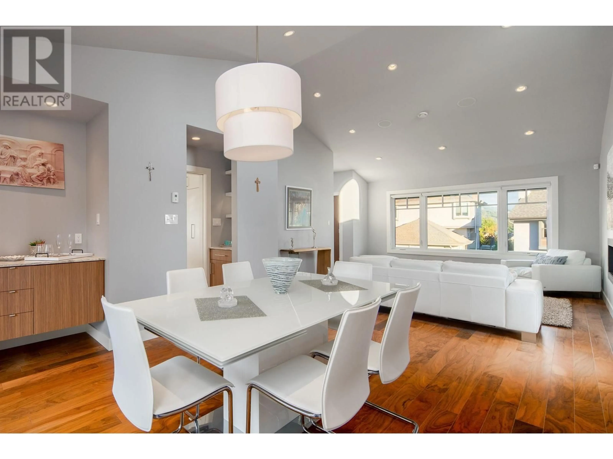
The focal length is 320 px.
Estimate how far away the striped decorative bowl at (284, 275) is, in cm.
204.7
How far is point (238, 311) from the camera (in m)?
1.675
